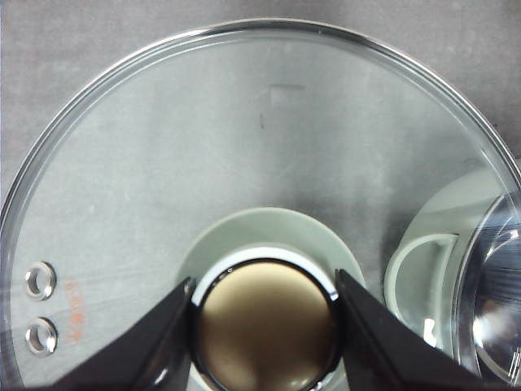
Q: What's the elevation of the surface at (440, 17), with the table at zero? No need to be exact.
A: ~0 inches
